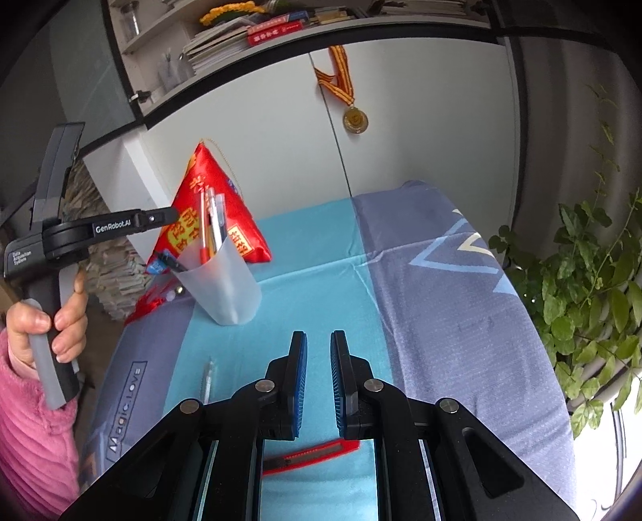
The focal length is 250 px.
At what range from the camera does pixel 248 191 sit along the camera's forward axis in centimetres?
64.6

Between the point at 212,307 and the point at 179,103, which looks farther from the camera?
the point at 179,103

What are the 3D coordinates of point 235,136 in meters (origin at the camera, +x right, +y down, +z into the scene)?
(-0.212, -0.350, 0.535)

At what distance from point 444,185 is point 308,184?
38.1cm

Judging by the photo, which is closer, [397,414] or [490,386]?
[397,414]

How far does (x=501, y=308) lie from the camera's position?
19.3 centimetres

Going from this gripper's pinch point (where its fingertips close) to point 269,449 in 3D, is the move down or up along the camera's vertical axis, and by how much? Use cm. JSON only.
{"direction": "down", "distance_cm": 11.0}

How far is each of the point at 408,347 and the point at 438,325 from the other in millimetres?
37

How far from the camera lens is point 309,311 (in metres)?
0.27

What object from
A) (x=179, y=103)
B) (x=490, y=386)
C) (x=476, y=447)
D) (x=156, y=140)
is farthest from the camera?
(x=156, y=140)

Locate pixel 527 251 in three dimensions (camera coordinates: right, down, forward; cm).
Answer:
(71.5, -7.7, 61.9)

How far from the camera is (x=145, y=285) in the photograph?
1.00 meters

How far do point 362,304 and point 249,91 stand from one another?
1.795 ft

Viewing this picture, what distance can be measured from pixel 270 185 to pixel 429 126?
1.469 ft

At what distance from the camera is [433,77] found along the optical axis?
0.40 meters

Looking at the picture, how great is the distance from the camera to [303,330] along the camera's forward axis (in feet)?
0.82

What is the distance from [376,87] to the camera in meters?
0.44

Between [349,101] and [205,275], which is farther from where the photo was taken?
[349,101]

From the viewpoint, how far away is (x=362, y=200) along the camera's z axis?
1.352 feet

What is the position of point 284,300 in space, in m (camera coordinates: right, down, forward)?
(-0.041, 0.032, 0.290)

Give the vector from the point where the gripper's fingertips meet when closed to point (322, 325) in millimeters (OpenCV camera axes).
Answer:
(2, 17, 120)

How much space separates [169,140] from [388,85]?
1.930 feet

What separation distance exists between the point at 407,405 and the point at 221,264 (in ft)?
0.71

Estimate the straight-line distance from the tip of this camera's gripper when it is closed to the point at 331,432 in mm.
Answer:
97

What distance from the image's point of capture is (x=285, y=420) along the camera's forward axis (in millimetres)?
66

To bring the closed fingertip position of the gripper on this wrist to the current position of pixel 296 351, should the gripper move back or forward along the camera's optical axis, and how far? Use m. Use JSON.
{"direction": "back", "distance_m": 0.032}

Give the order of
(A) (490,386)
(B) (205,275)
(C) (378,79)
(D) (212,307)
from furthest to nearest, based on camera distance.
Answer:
(C) (378,79)
(D) (212,307)
(B) (205,275)
(A) (490,386)
